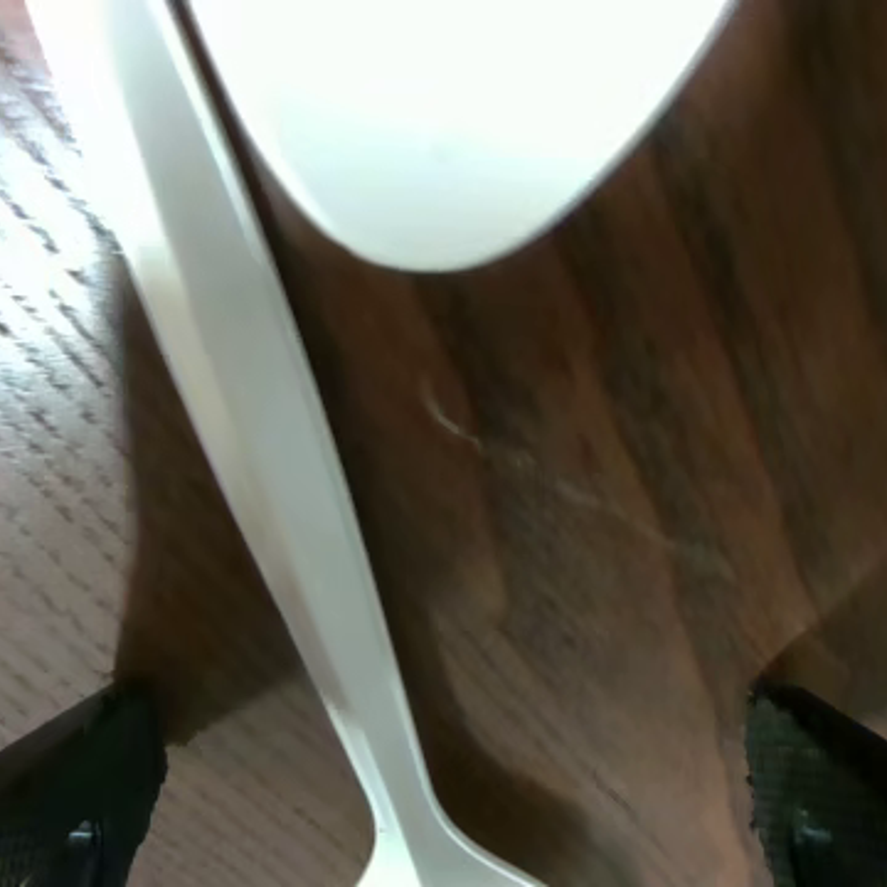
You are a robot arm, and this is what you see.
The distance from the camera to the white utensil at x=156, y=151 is 6.3 centimetres.
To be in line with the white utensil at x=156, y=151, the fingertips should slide 2.2 centimetres to the left.
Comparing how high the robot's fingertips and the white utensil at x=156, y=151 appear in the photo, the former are lower.
